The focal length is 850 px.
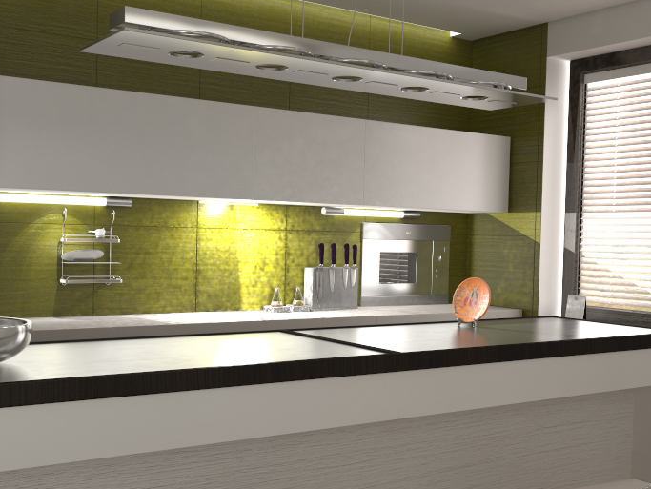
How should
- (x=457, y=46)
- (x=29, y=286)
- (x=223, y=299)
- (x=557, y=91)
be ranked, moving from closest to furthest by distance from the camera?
(x=29, y=286)
(x=223, y=299)
(x=557, y=91)
(x=457, y=46)

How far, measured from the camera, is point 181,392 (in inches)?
81.6

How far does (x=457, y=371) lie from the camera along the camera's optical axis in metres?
2.63

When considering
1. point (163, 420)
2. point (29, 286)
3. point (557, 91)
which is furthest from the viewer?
point (557, 91)

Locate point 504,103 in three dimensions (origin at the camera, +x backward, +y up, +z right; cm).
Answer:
(-321, 53, 67)

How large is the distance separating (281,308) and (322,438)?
1.66m

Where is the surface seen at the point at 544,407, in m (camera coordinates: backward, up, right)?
(-3.18, -0.61, 0.82)

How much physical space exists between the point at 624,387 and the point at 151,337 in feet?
5.65

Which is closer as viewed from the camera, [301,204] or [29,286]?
[29,286]

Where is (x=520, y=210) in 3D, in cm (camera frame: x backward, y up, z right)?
(-485, 19, 111)

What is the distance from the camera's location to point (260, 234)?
4.32 meters

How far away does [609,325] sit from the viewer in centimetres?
354

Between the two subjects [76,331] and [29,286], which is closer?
[76,331]

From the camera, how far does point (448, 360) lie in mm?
2595

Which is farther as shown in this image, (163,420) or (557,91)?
(557,91)

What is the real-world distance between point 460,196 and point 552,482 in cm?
187

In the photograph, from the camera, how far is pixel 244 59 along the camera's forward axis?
2.49 metres

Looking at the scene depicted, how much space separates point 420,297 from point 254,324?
1472 mm

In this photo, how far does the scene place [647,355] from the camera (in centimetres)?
320

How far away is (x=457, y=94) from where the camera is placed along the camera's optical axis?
3.04 meters

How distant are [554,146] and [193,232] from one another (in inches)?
82.4

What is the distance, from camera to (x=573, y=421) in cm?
328

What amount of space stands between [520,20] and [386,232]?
1355 millimetres
